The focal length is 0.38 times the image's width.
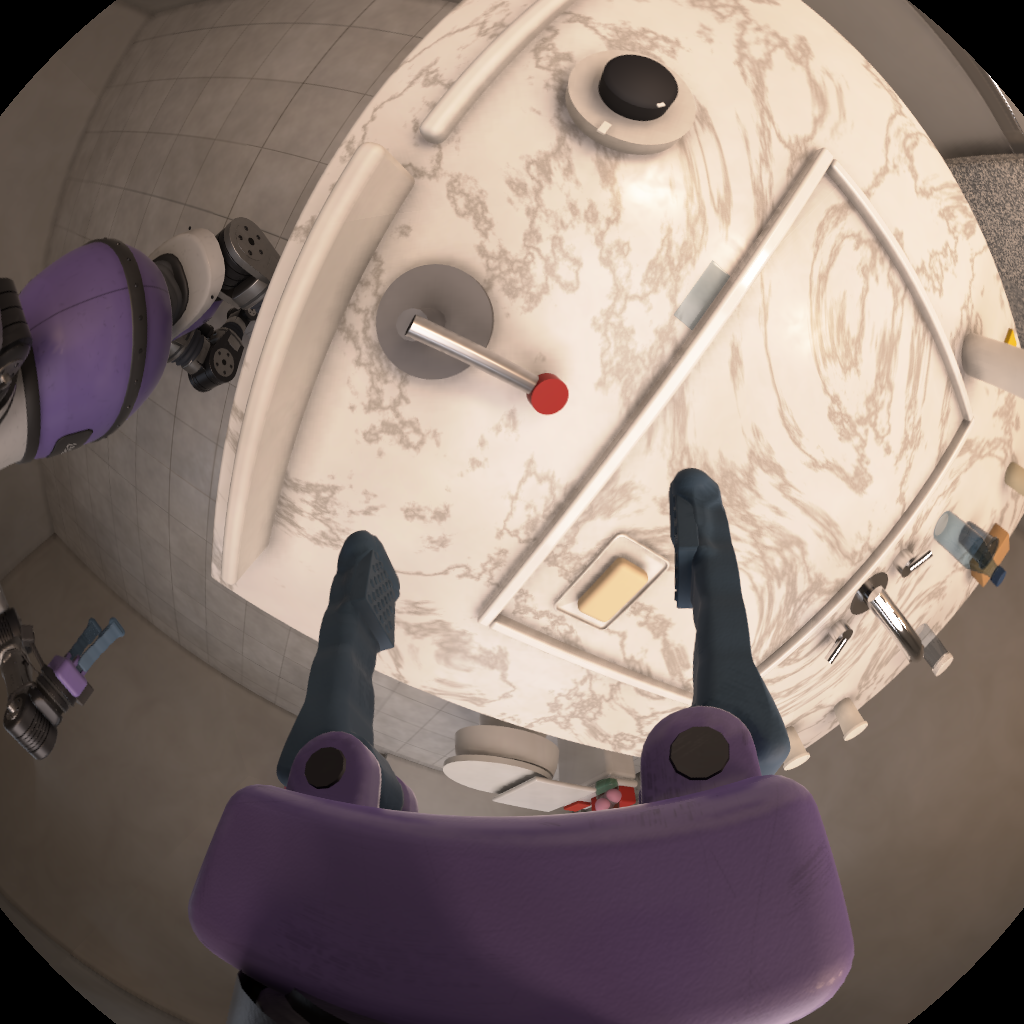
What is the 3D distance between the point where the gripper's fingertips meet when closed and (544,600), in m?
0.38

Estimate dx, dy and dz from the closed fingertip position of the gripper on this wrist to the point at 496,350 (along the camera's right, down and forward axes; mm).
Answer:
(-19, -162, 216)

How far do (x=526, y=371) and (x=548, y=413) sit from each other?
0.04m

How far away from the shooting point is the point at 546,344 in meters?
0.35

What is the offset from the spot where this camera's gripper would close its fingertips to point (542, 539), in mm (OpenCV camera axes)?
(30, 23, 298)

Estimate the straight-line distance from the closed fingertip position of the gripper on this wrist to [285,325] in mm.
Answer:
272

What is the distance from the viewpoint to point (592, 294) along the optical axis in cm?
32.0

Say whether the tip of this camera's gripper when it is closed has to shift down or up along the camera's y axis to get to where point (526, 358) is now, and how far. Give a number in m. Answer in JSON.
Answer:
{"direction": "up", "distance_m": 0.155}

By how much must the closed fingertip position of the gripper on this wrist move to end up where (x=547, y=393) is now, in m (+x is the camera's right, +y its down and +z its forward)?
(0.026, -0.108, 0.182)

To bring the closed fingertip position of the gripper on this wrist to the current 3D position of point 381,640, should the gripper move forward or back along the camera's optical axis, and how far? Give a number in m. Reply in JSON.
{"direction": "back", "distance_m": 0.024}

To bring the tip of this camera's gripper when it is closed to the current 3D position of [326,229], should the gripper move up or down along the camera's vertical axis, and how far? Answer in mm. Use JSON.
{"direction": "up", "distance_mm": 221}

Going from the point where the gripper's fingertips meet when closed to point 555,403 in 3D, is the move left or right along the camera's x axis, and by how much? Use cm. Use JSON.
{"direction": "right", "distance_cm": 3.3}

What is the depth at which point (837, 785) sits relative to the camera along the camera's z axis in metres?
1.18

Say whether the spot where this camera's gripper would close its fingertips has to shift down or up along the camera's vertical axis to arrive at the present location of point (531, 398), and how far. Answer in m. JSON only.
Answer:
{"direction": "up", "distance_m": 0.103}

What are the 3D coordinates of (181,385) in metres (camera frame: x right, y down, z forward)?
(-1.429, -0.547, 1.197)

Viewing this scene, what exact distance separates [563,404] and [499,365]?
69 mm

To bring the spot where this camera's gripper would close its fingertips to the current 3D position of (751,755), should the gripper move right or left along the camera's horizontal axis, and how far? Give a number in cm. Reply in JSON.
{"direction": "right", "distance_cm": 3.1}

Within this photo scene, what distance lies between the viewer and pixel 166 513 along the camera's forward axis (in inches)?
60.05

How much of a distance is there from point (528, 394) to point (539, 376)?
0.060ft

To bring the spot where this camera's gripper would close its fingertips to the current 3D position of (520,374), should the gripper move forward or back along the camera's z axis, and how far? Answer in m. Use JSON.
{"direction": "forward", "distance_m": 0.168}
